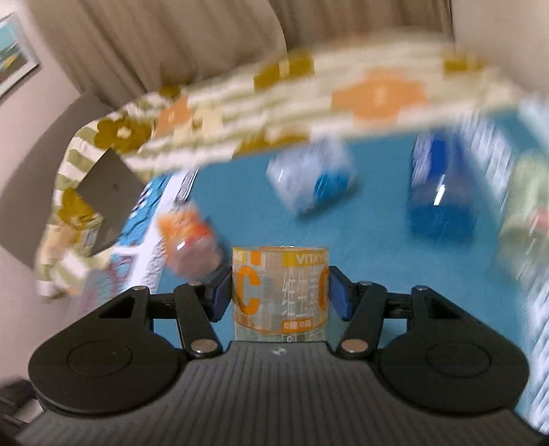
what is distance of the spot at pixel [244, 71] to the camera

43.2 in

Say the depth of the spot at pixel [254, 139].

29.5 in

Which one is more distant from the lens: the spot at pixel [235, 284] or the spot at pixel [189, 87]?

the spot at pixel [189, 87]

